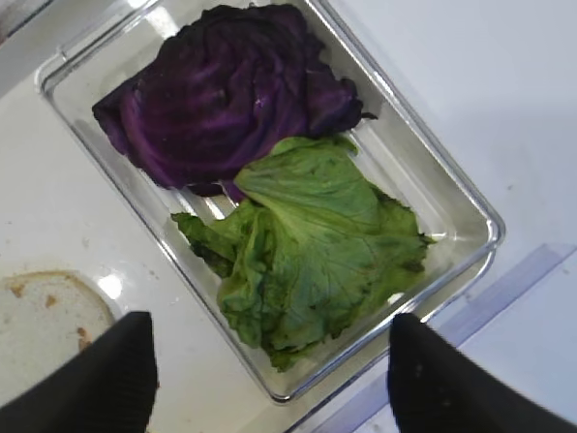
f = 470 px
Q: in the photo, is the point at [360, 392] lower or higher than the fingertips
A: lower
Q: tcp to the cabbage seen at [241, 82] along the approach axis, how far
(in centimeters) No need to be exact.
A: 14
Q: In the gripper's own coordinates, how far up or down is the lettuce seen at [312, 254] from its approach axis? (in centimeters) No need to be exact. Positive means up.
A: -3
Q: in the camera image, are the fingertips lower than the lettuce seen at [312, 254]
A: yes
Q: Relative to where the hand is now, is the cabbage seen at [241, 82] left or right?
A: left
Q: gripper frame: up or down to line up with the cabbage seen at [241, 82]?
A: up
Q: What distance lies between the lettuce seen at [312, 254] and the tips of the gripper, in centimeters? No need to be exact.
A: 12
